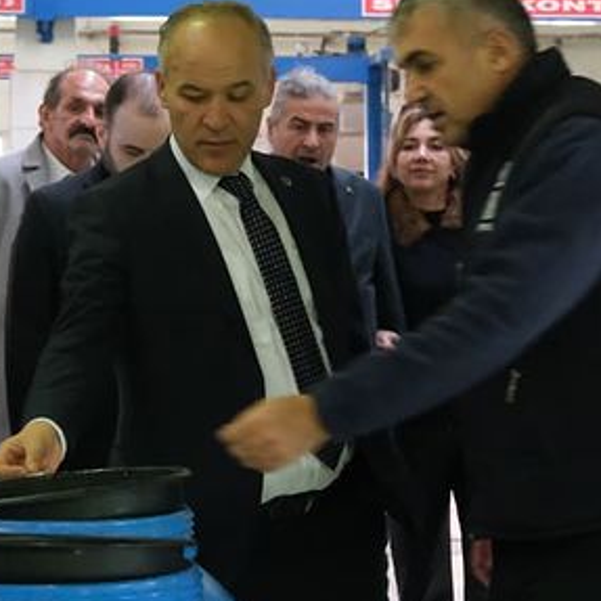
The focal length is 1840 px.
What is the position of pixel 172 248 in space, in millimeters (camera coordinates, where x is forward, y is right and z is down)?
(2532, -174, -72)

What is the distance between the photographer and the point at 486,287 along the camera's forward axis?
2134mm

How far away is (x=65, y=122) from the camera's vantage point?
4.52 metres

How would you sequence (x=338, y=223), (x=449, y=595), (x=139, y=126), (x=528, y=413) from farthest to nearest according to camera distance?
(x=449, y=595) > (x=139, y=126) > (x=338, y=223) > (x=528, y=413)

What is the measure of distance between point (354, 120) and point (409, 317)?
1301 cm

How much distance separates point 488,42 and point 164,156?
514 millimetres

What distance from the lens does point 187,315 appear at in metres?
2.50

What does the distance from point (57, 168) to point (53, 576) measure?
3.02 meters

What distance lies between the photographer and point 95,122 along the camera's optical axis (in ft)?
14.9

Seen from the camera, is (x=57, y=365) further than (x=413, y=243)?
No

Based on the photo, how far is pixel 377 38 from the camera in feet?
55.4

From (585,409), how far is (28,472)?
0.68m

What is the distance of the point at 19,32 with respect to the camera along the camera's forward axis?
15.8 meters

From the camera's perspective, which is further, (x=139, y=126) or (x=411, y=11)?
(x=139, y=126)

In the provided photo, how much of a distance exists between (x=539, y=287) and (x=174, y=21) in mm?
708

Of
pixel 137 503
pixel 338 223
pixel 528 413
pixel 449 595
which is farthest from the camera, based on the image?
pixel 449 595

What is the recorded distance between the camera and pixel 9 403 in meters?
3.49

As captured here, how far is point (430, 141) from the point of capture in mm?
4157

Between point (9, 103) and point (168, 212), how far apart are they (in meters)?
13.9

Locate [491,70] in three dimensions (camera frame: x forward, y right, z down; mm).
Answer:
(2383, 248, -300)

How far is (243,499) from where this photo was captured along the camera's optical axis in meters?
2.43

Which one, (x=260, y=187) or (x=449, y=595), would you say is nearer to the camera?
(x=260, y=187)

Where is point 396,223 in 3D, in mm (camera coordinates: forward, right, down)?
(4292, 225, -181)
